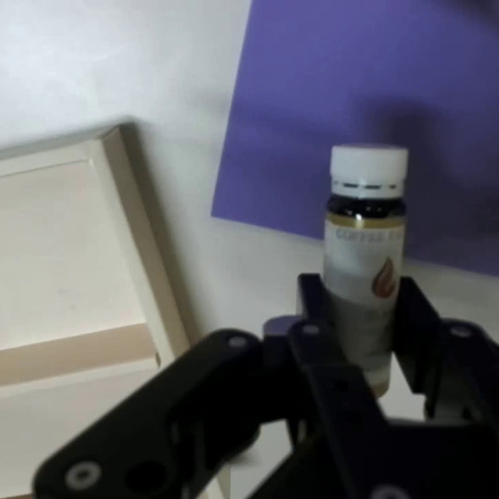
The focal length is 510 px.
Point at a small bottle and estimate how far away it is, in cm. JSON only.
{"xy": [364, 252], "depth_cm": 14.7}
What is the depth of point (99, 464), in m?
0.083
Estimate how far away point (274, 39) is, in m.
0.184
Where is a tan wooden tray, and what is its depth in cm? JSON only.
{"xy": [136, 235], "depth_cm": 19.2}
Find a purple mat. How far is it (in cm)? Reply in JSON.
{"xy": [292, 139], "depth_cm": 19.9}
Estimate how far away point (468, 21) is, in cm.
18.2
